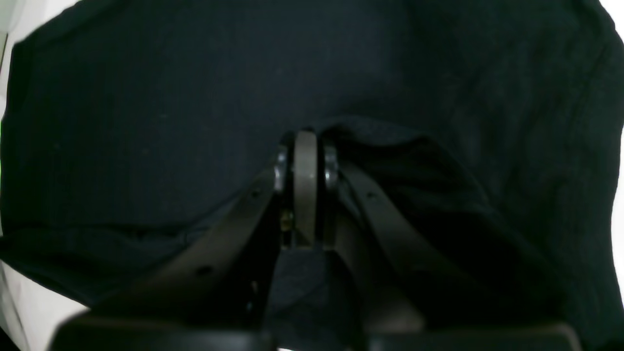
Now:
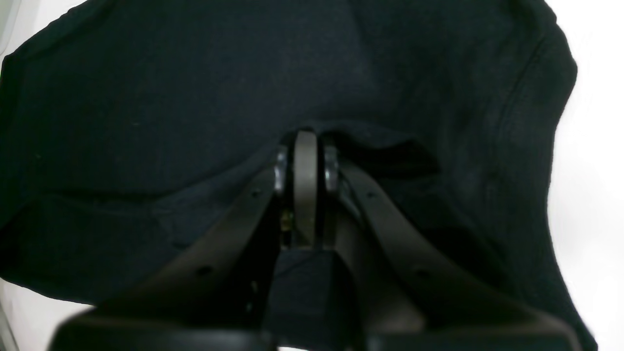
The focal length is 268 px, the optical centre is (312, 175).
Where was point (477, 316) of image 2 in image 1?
on the gripper
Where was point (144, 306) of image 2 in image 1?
on the gripper
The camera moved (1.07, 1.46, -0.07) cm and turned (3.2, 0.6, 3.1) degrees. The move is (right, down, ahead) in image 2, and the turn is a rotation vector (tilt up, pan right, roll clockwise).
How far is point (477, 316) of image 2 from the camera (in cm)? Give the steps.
Same point in image 1: it moves with the camera, so can't triangulate
Estimated depth: about 4.7 cm
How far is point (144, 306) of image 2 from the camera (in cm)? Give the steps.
Same point in image 1: it moves with the camera, so can't triangulate
Estimated depth: about 4.8 cm
